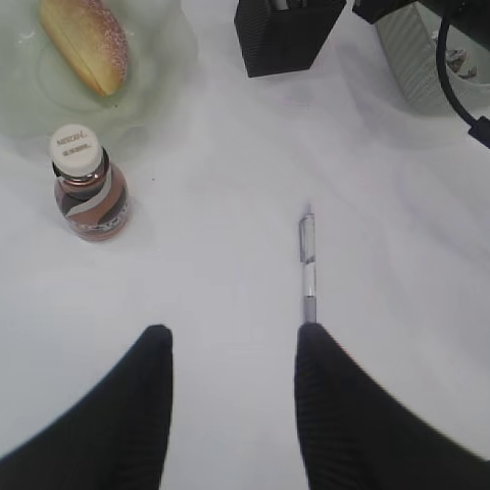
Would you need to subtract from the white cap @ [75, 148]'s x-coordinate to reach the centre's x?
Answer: no
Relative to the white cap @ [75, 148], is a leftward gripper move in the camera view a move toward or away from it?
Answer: toward
